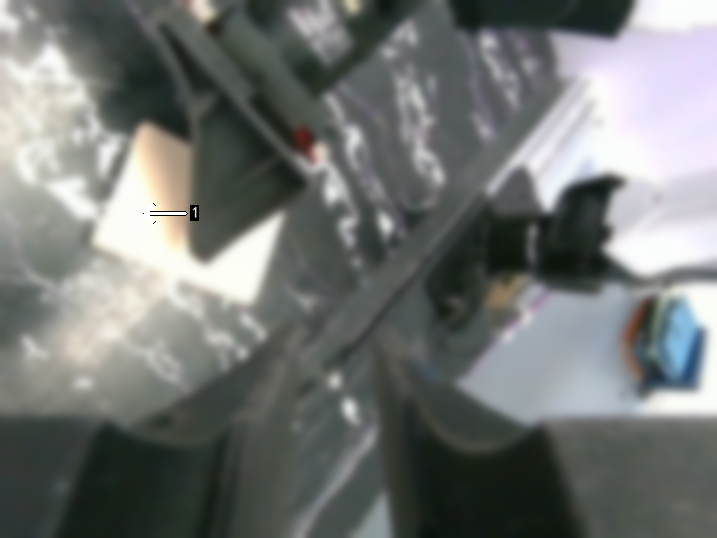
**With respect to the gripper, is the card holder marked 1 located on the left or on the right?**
Left for the card holder marked 1.

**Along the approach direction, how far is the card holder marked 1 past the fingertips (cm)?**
12.8 cm in the pointing direction.

